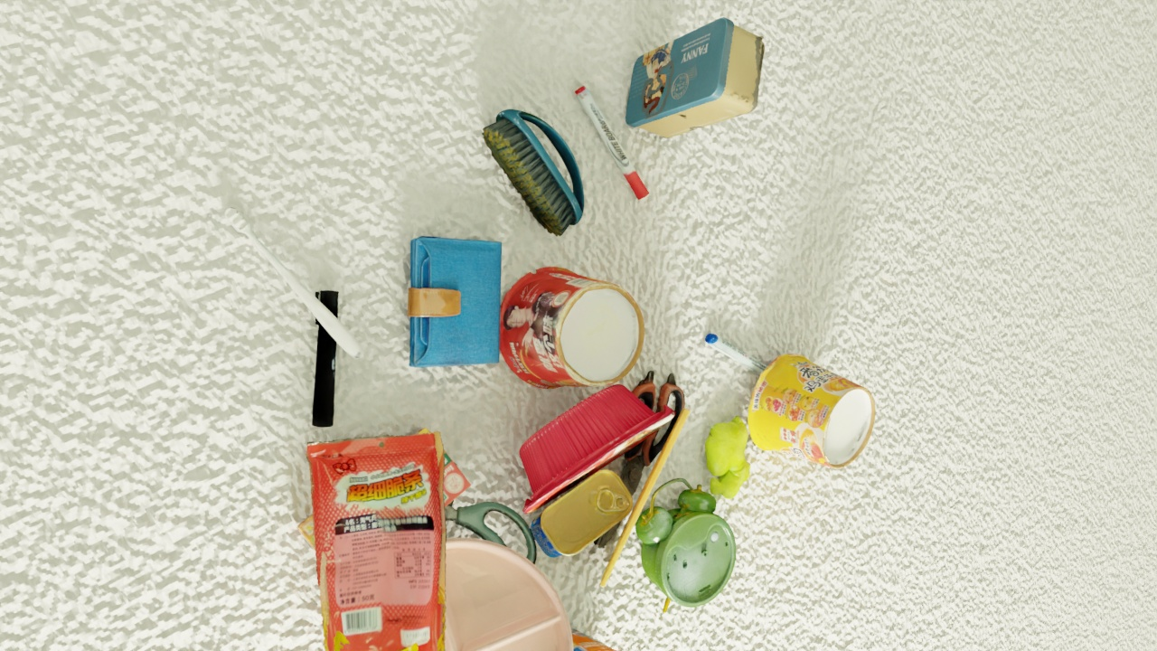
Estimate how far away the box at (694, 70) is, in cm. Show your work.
Opposite edges: (627, 101), (763, 55)
Actual span parallel to the image plane ~ 15.6 cm
Span in the image = sqrt((763 - 627)**2 + (101 - 55)**2) = 144 px
Focal length ~ 830 px
Distance = focal length * actual span / span in the image = 830 * 15.6 / 144 = 89.9 cm
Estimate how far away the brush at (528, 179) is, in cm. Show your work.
Opposite edges: (503, 110), (578, 221)
Actual span parallel to the image plane ~ 14.3 cm
Span in the image = sqrt((578 - 503)**2 + (221 - 110)**2) = 134 px
Distance = focal length * actual span / span in the image = 830 * 14.3 / 134 = 88.6 cm
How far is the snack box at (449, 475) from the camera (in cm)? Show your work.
Opposite edges: (305, 538), (441, 433)
Actual span parallel to the image plane ~ 17.1 cm
Span in the image = sqrt((441 - 305)**2 + (538 - 433)**2) = 172 px
Distance = focal length * actual span / span in the image = 830 * 17.1 / 172 = 82.5 cm
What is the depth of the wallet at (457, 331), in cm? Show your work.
Opposite edges: (456, 239), (456, 366)
Actual span parallel to the image plane ~ 13.1 cm
Span in the image = 366 - 239 = 127 px
Distance = focal length * actual span / span in the image = 830 * 13.1 / 127 = 85.6 cm
